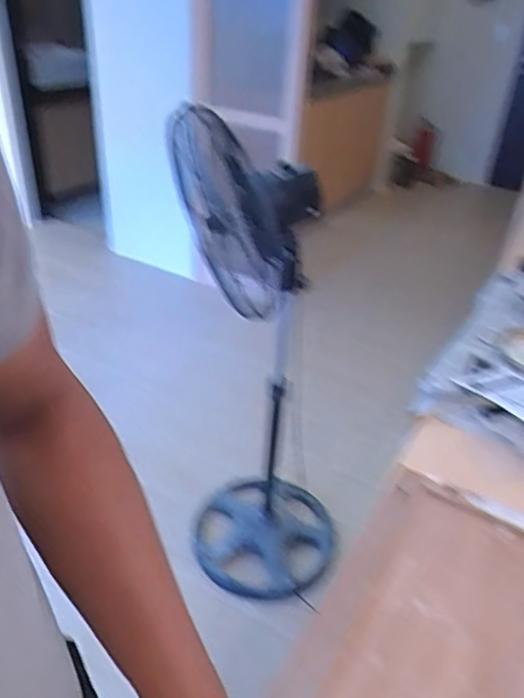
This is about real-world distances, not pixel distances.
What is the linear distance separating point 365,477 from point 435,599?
127.1cm

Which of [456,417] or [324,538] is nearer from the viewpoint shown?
[456,417]

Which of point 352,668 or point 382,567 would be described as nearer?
point 352,668

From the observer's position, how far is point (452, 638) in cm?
55.2

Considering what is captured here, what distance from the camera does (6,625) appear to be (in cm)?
25.1

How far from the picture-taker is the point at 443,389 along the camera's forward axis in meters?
0.910

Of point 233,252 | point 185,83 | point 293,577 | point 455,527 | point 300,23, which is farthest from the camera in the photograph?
point 185,83

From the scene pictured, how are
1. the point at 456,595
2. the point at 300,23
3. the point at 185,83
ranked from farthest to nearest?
1. the point at 185,83
2. the point at 300,23
3. the point at 456,595

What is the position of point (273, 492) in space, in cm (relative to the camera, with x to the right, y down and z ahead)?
(3.4, 44.0, 171.8)

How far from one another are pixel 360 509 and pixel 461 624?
3.960 ft

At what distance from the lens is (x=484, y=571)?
24.14 inches

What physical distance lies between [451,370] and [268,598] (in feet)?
2.900

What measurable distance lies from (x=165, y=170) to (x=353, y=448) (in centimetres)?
165.7

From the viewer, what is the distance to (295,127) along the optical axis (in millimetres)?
2394

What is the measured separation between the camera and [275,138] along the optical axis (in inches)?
92.60

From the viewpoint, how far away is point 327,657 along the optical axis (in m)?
0.534

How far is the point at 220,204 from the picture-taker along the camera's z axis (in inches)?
44.37

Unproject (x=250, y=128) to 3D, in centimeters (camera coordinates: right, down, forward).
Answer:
(-5.0, -94.3, 239.8)

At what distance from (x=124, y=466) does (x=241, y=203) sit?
0.801 metres

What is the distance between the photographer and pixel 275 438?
1.852 meters

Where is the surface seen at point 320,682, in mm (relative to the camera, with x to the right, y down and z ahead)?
(54, 308, 518)

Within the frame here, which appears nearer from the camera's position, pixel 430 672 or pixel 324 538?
pixel 430 672

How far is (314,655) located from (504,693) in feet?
0.562
